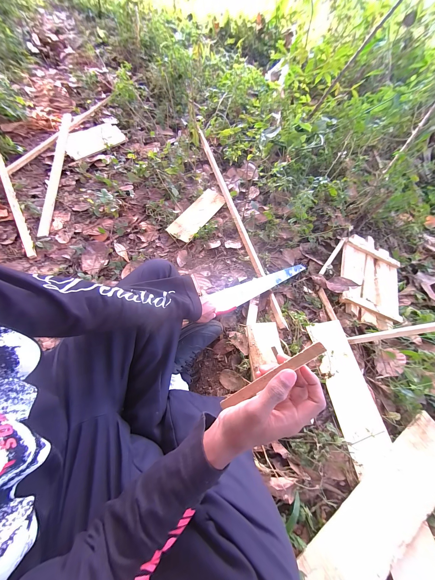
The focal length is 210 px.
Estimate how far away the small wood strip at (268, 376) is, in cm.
25.6
